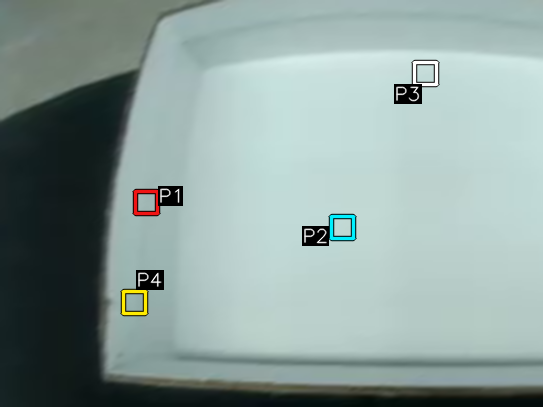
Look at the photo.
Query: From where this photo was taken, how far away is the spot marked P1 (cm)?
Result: 35.2 cm.
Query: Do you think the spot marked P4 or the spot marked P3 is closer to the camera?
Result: The spot marked P4.
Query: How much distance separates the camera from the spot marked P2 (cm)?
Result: 35.5 cm.
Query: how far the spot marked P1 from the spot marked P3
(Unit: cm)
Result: 26.1 cm.
